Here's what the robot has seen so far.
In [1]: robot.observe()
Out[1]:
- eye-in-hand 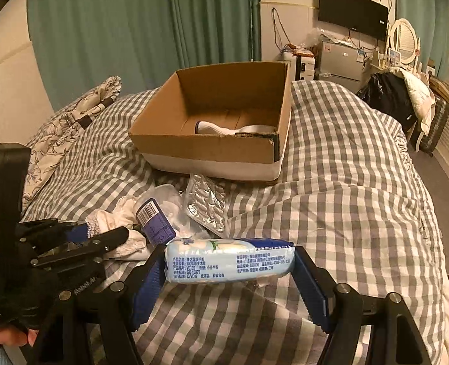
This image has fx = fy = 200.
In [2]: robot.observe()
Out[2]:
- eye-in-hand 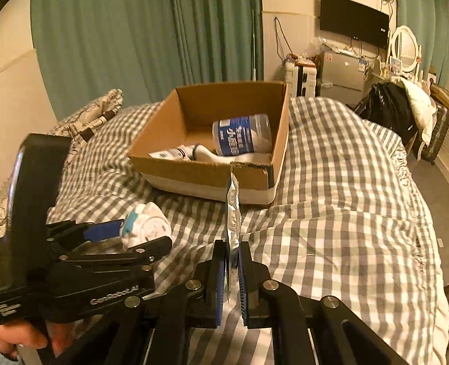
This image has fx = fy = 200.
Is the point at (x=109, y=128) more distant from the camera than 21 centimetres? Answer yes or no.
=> Yes.
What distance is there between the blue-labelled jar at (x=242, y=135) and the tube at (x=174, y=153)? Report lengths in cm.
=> 11.6
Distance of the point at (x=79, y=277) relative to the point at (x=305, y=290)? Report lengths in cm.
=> 17.0
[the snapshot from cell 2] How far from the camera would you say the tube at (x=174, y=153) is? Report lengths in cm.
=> 31.7
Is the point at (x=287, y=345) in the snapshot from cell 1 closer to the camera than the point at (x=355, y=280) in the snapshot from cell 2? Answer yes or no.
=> Yes.
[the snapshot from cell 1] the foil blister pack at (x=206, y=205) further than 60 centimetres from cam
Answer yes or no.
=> No.
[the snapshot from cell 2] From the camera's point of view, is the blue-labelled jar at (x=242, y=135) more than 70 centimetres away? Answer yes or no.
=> No.
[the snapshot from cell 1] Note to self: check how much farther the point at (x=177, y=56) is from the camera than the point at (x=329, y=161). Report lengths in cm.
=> 160.2
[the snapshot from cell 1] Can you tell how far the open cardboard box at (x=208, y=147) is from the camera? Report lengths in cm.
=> 23.7
